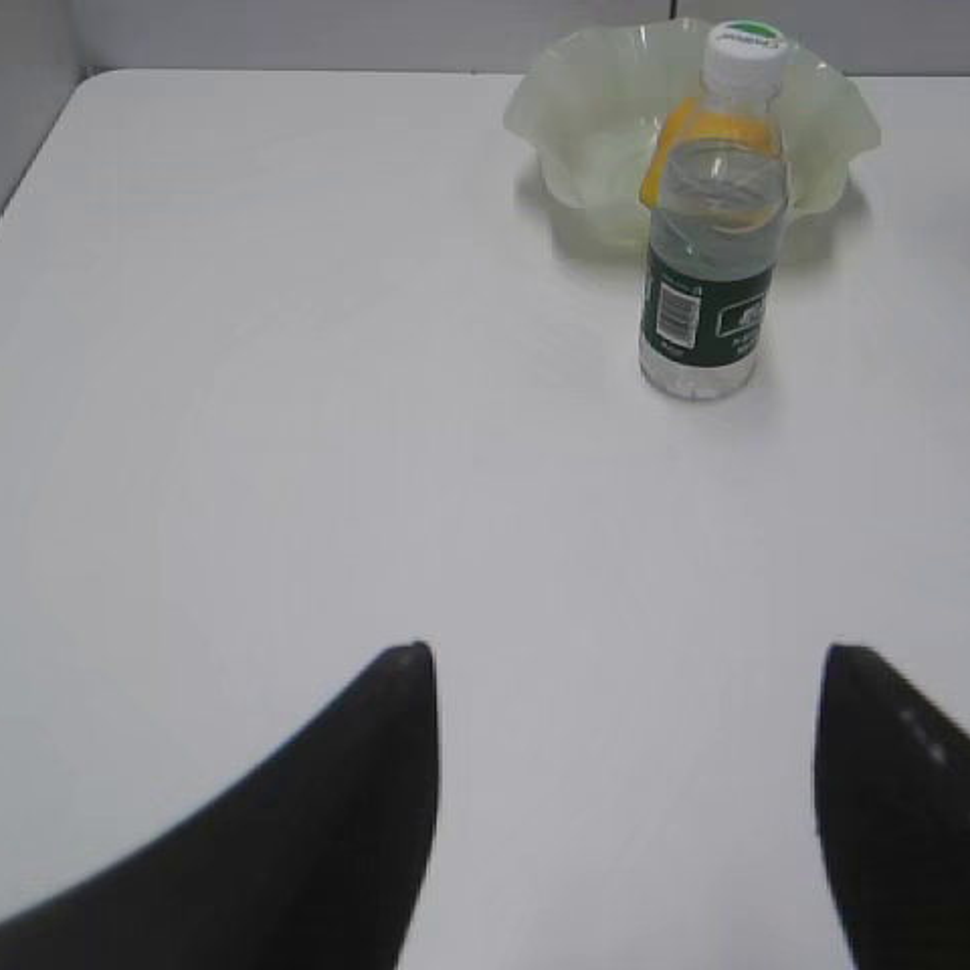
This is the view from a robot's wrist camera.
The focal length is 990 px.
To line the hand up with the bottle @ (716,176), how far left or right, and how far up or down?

4.2 centimetres right and 3.4 centimetres up, then it's aligned.

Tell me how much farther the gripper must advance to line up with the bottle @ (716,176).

32.1 centimetres ahead.

